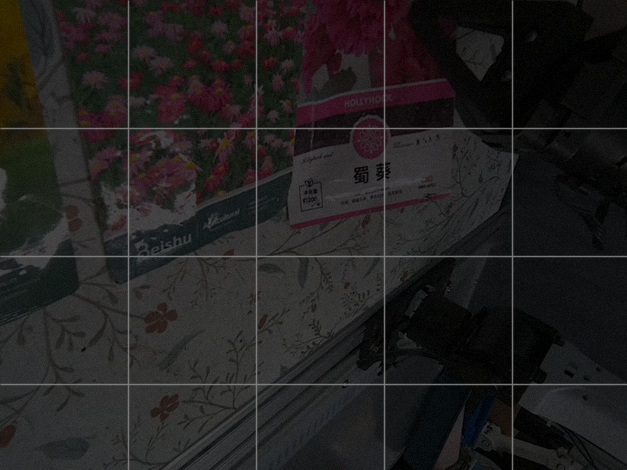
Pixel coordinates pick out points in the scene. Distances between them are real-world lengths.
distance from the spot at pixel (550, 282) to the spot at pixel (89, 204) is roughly 0.73 meters
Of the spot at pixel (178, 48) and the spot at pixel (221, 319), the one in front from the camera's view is the spot at pixel (178, 48).
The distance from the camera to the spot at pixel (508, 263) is 0.74 meters.
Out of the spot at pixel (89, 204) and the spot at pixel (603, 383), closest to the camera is the spot at pixel (89, 204).
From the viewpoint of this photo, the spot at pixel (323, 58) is 0.22 meters away.
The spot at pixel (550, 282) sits 0.71 meters from the camera.
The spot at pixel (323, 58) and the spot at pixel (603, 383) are 0.40 meters apart.
